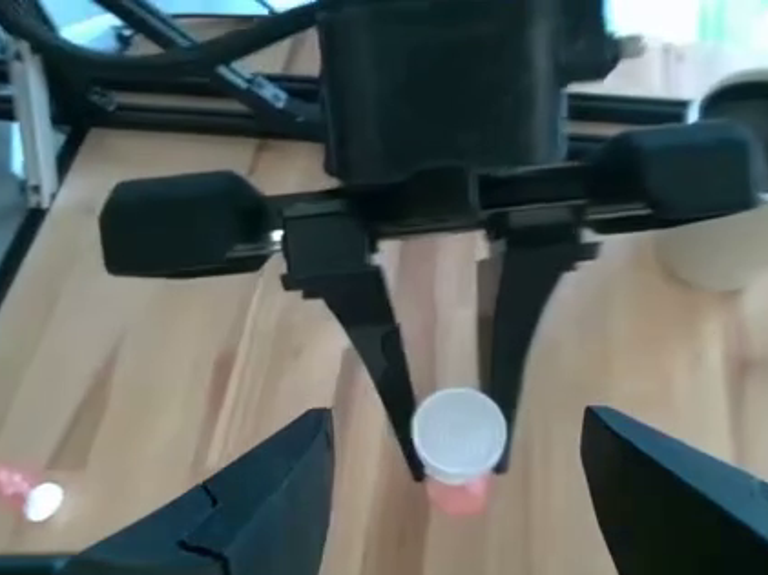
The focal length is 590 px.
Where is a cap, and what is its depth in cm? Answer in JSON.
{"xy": [458, 435], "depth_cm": 16.5}
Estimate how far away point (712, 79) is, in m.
0.605
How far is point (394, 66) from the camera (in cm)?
12.5
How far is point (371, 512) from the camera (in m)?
0.434
